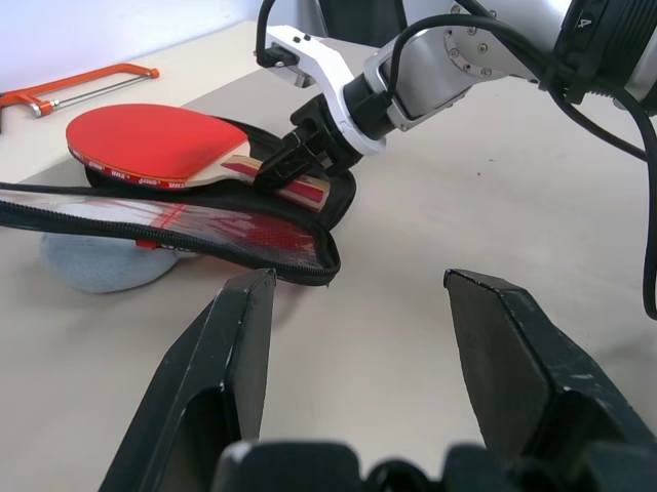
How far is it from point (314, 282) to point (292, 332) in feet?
0.14

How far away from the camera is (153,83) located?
60.1 cm

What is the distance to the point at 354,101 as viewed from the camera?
28.0cm

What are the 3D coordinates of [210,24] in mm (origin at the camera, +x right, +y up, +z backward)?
(-241, 458, -820)

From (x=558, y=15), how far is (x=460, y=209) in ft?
0.61

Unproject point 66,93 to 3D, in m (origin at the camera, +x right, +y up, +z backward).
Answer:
(-0.375, 0.220, -0.571)

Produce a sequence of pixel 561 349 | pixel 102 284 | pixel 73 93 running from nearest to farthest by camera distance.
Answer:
pixel 561 349
pixel 102 284
pixel 73 93

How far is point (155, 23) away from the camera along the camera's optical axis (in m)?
0.72

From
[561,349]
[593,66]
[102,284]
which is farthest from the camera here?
[102,284]

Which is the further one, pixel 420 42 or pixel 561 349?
pixel 420 42

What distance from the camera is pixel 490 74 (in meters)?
0.24

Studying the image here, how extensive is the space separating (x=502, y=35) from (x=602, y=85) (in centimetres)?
5.7

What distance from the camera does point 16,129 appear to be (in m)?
0.49

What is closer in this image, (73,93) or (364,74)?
(364,74)

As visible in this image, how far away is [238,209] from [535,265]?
0.785 ft

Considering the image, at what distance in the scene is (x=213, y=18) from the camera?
0.82 metres

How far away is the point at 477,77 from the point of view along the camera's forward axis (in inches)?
9.72

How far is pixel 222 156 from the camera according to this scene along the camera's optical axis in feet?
1.20

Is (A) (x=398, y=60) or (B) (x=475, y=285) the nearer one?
(B) (x=475, y=285)

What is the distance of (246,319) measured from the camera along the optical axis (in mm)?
71

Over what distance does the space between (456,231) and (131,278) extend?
25.9cm

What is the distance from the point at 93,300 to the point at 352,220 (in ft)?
0.70

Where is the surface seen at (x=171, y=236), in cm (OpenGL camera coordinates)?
(-8.2, 0.6, -21.1)
